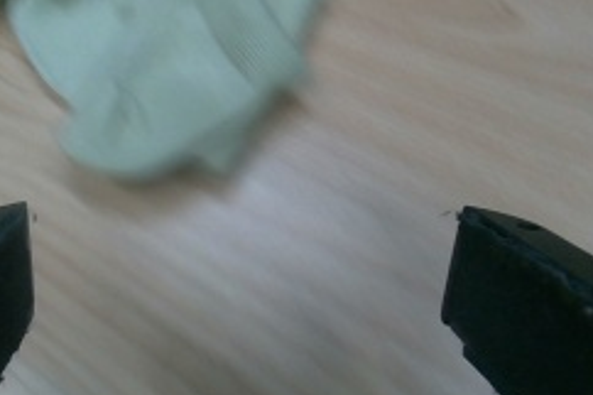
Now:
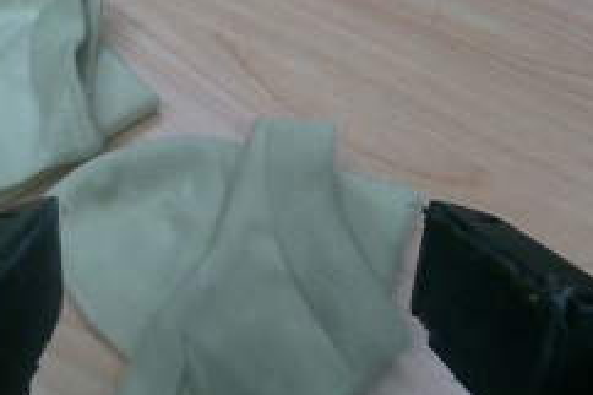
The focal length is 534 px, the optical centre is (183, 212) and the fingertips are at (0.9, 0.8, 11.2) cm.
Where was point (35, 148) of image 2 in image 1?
out of view
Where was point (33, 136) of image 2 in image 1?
out of view
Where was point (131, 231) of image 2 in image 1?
[85, 25]
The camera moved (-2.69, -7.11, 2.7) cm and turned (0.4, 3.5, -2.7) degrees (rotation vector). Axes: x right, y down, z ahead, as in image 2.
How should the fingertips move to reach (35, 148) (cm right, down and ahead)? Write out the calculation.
Same point in image 1: out of view, so can't triangulate
Depth ≈ 15.3 cm
Right of the camera = (x − centre x) × depth ÷ focal length = (35 − 183) × 15.3 ÷ 534 = -4.2 cm
Down from the camera = (y − centre y) × depth ÷ focal length = (148 − 212) × 15.3 ÷ 534 = -1.8 cm
From the fingertips = (right, down, depth) − fingertips = (-4.2, -1.8, 15.3) − (0.9, 0.8, 11.2) = (-5.1, -2.6, 4.1) cm
If I closed now, would that point be between the fingertips? no
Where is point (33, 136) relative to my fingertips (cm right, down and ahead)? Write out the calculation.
Same point in image 1: out of view, so can't triangulate
Depth ≈ 15.5 cm
Right of the camera = (x − centre x) × depth ÷ focal length = (33 − 183) × 15.5 ÷ 534 = -4.4 cm
Down from the camera = (y − centre y) × depth ÷ focal length = (136 − 212) × 15.5 ÷ 534 = -2.2 cm
From the fingertips = (right, down, depth) − fingertips = (-4.4, -2.2, 15.5) − (0.9, 0.8, 11.2) = (-5.3, -3.0, 4.3) cm
If I closed now, would that point be between the fingertips? no
